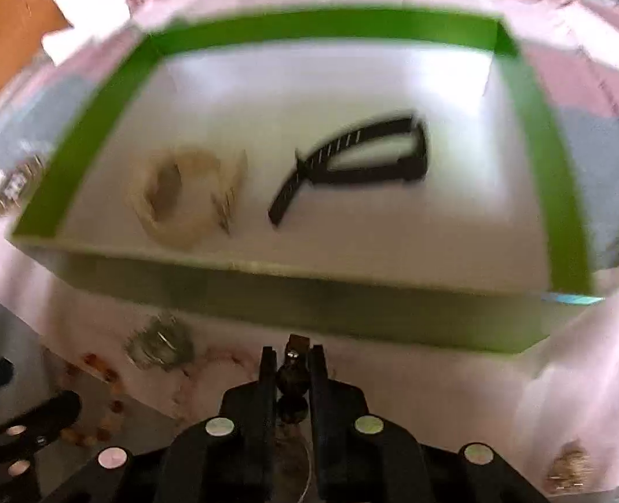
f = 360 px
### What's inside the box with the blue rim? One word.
Green.

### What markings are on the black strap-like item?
It has a row of short, light marks along one strap.

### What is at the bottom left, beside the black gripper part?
It is a beaded bracelet with orange and brown beads.

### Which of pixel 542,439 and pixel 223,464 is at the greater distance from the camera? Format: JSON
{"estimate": "pixel 542,439"}

